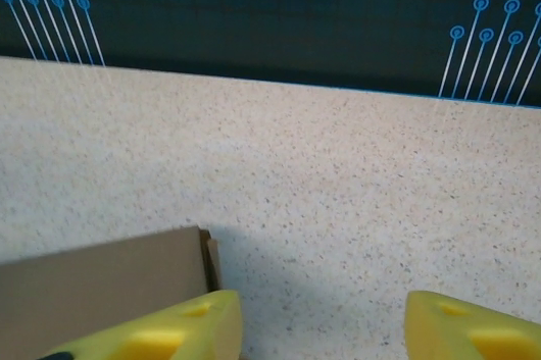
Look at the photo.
<question>Along the approach direction, how far is the brown cardboard located at (x=51, y=300) past the fingertips in cm? Roughly is fine. Format: JSON</question>
<answer>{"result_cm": 12}</answer>
<question>Is the brown cardboard located at (x=51, y=300) further left than the gripper is? Format: JSON</question>
<answer>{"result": true}</answer>
